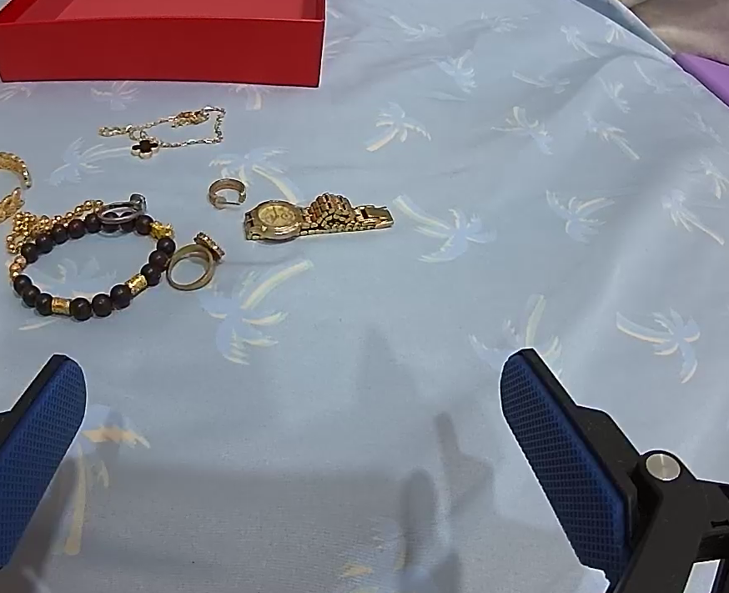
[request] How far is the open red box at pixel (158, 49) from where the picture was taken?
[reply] Roughly 28.0 centimetres.
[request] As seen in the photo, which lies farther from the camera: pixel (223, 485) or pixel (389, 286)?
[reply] Pixel (389, 286).
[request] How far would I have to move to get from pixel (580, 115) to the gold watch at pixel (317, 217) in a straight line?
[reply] Roughly 23.8 centimetres.
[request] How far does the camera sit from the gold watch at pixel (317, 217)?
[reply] Roughly 22.3 centimetres.
